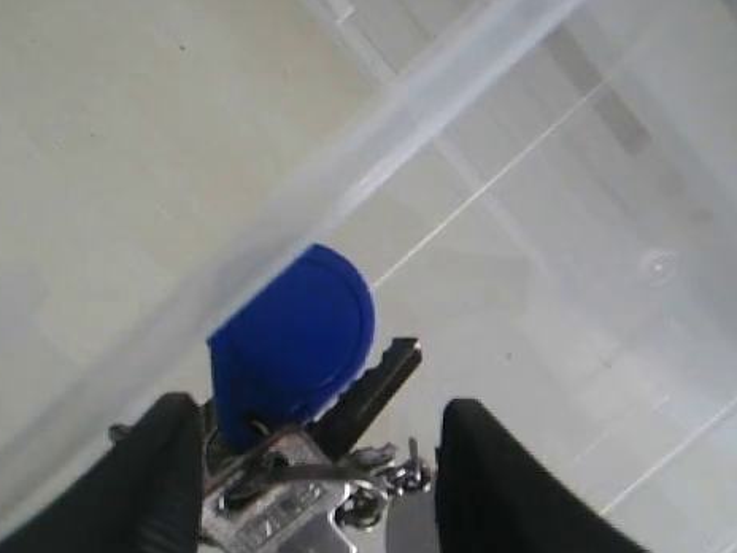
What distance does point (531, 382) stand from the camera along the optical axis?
0.325m

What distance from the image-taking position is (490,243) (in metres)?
0.311

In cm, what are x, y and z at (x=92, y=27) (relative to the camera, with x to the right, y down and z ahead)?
(-9.6, -8.7, 26.6)

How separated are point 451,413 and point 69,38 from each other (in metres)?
0.217

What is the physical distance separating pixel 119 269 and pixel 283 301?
0.534ft

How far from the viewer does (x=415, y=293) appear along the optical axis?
30.8 cm

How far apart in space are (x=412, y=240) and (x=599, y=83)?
9.6 cm

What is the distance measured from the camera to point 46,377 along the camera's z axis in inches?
11.12

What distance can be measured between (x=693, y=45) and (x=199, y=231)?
8.19 inches

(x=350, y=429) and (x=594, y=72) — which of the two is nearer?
(x=350, y=429)

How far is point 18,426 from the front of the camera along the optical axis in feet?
0.928

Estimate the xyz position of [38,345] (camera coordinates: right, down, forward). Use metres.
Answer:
(-0.119, 0.025, 0.280)

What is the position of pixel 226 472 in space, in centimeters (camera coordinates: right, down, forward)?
(-2.5, 3.4, 13.9)

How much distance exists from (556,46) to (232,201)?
138 mm

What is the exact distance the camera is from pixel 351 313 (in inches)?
5.58

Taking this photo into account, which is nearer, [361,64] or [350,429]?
[350,429]

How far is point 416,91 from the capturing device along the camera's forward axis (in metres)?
0.294

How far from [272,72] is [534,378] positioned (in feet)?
0.527

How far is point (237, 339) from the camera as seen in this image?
137 mm

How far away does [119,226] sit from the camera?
27.9 centimetres

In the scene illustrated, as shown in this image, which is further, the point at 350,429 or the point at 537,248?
the point at 537,248
